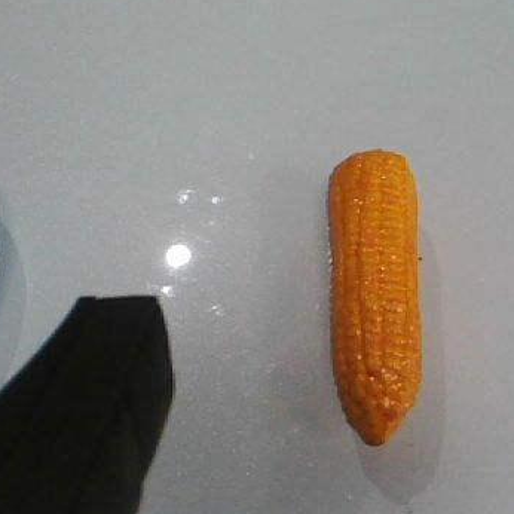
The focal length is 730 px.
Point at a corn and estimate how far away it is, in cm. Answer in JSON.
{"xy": [373, 195], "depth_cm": 34.0}
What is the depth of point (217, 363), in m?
0.338
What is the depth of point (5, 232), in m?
0.383
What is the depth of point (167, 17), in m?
0.483
